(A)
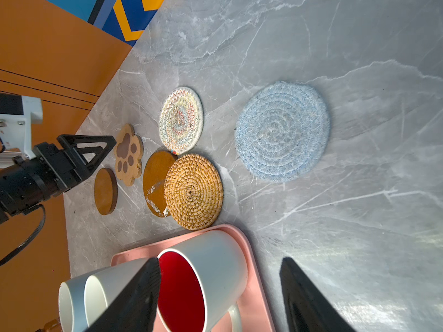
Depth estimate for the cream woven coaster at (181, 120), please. 304 millimetres.
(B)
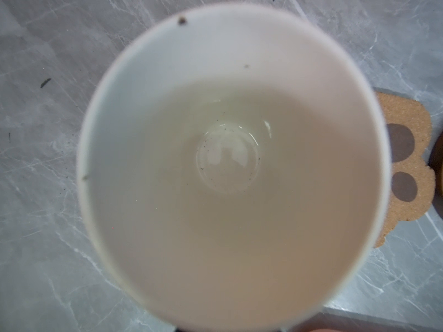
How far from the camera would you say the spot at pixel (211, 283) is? 65 millimetres.
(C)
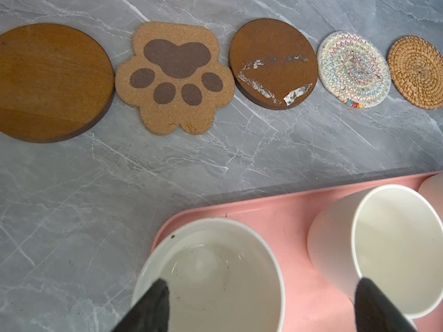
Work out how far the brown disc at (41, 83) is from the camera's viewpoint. 274 millimetres.
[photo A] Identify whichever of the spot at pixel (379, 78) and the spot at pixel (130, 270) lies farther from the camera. The spot at pixel (130, 270).
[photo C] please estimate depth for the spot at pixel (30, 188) 265 millimetres.
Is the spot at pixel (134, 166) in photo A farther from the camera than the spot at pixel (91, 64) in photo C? Yep.
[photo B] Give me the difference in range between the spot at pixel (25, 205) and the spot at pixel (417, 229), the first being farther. 27 millimetres.
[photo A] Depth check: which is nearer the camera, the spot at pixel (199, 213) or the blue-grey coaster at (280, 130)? The blue-grey coaster at (280, 130).
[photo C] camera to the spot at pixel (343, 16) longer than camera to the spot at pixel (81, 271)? Yep.
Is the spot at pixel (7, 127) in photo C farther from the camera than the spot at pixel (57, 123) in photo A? Nope.
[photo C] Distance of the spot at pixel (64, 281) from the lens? 253 millimetres.
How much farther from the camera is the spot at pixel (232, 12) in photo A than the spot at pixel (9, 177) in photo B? 68 millimetres.
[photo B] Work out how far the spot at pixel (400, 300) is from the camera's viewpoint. 161 millimetres.
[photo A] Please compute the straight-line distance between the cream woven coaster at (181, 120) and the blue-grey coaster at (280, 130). 167 millimetres.
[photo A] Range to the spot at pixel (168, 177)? 302 millimetres.
